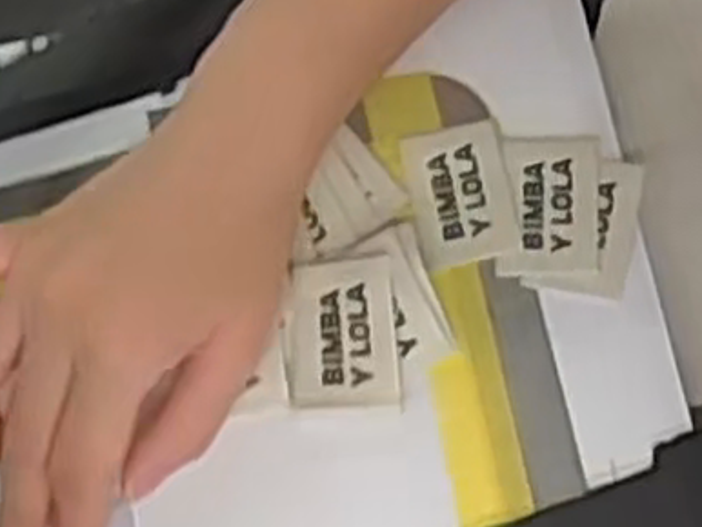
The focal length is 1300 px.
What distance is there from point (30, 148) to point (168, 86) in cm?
5.0

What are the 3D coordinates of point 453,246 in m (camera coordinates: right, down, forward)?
(0.034, -0.006, 0.435)

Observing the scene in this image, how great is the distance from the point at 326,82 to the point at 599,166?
0.098 metres

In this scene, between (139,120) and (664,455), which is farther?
(139,120)

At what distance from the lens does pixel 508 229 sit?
0.435 metres

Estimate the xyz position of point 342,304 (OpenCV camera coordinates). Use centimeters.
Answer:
(-0.2, 1.3, 42.9)

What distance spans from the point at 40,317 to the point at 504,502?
0.151 meters

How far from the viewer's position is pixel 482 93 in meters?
0.453

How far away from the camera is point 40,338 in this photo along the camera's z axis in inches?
15.42

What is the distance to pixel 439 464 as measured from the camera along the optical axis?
42.0 cm

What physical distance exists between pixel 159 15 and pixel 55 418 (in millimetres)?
152

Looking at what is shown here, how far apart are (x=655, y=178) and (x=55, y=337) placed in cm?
20.8

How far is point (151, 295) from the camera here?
39.5cm

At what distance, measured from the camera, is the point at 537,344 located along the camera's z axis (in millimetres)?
430

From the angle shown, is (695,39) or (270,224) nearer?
(270,224)

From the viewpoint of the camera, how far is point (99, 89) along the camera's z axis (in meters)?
0.465

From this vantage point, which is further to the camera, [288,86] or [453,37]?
[453,37]

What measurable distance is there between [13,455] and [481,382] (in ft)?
0.470

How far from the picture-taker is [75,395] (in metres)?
0.393

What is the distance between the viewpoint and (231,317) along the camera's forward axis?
39.8 cm

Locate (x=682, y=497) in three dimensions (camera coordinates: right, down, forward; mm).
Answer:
(104, 74, 404)
